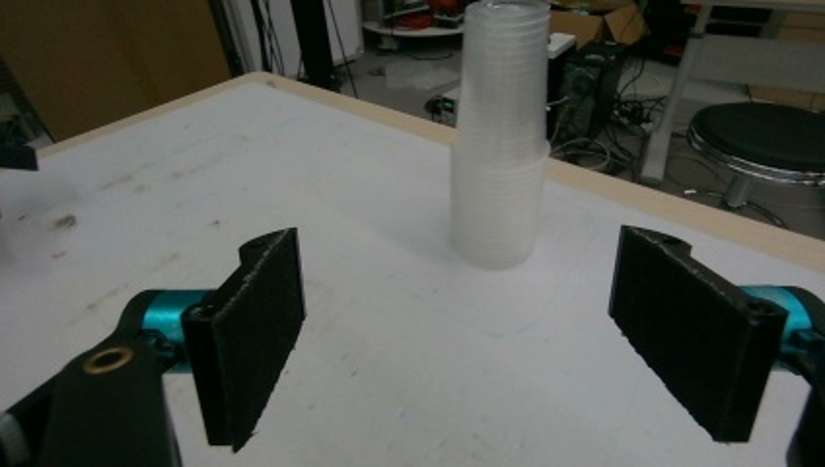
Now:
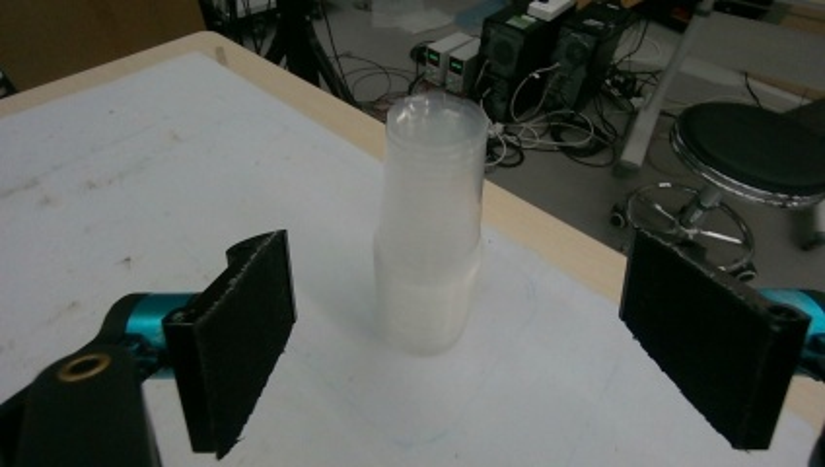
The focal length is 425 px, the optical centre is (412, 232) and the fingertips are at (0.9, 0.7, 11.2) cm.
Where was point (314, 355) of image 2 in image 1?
[397, 276]
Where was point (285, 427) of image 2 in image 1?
[380, 329]
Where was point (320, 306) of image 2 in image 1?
[396, 241]
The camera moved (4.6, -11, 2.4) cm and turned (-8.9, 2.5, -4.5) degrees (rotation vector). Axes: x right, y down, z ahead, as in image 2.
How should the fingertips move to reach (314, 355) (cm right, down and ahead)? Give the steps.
Match in image 1: (397, 276)
Lens distortion: small
Without the rotation = (397, 276) rotated by (8.9, -2.5, 4.5) degrees = (378, 208)
Disparity in y = 208 - 355 = -147 px
Pixels from centre = 208 - 232 = -24 px
Depth = (focal length * move down - pixels from centre * move ahead) / disparity = (425 * (-11) - (-24) * 2.4) / (-147) = (-4675 - (-57.6)) / (-147) = -4617.4 / (-147) = 31.4 cm
Right of the camera = (x - centre x) * depth / focal length = (314 - 412) * 31.4 / 425 = -7.2 cm
Down from the camera = (y - centre y) * depth / focal length = (355 - 232) * 31.4 / 425 = 9.1 cm
From the fingertips = (right, down, depth) - fingertips = (-7.2, 9.1, 31.4) - (0.9, 0.7, 11.2) = (-8.1, 8.4, 20.2) cm
Would closing now pinch that exact spot? no
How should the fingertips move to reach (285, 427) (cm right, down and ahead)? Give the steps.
Match in image 1: (380, 329)
Lens distortion: small
Without the rotation = (380, 329) rotated by (8.9, -2.5, 4.5) degrees = (357, 258)
Disparity in y = 258 - 427 = -169 px
Pixels from centre = 258 - 232 = 26 px
Depth = (focal length * move down - pixels from centre * move ahead) / disparity = (425 * (-11) - 26 * 2.4) / (-169) = (-4675 - 62.4) / (-169) = -4737.4 / (-169) = 28.0 cm
Right of the camera = (x - centre x) * depth / focal length = (285 - 412) * 28.0 / 425 = -8.4 cm
Down from the camera = (y - centre y) * depth / focal length = (427 - 232) * 28.0 / 425 = 12.8 cm
From the fingertips = (right, down, depth) - fingertips = (-8.4, 12.8, 28.0) - (0.9, 0.7, 11.2) = (-9.3, 12.1, 16.8) cm
Would closing now pinch that exact spot? no
